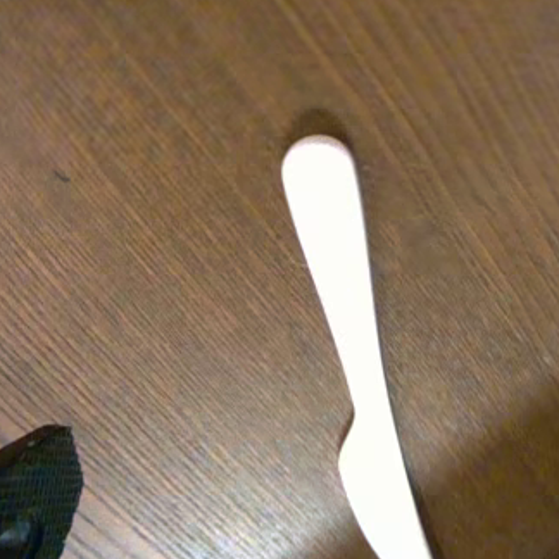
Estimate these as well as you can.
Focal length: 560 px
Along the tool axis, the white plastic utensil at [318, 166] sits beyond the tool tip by 0.10 m.
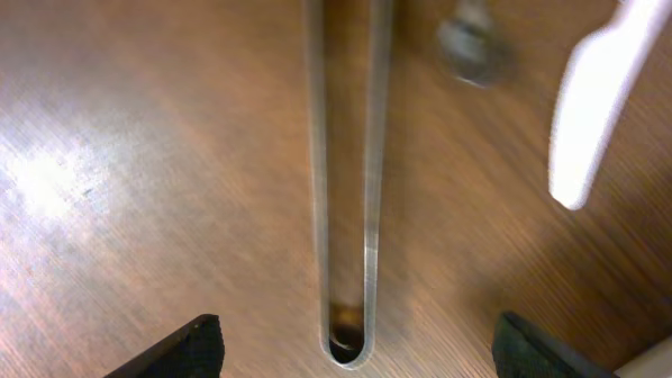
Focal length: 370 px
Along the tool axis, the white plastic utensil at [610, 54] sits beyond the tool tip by 0.11 m.
